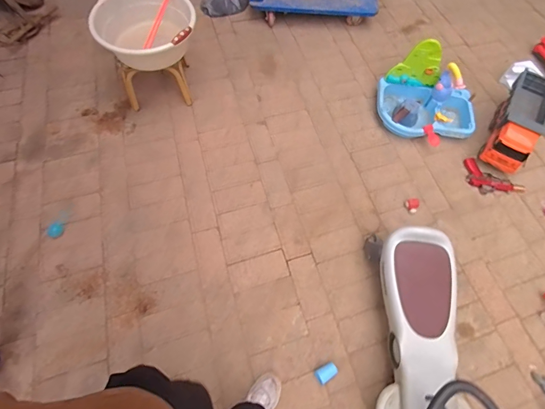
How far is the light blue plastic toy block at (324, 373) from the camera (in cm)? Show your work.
Edges: (316, 379), (335, 365)
Actual span ≈ 8.4 cm
Span in the image = √((335 − 316)² + (379 − 365)²) = 24 px
Focal length ≈ 340 px
Depth = focal length × actual span ÷ span in the image = 340 × 8.4 ÷ 24 = 119.0 cm
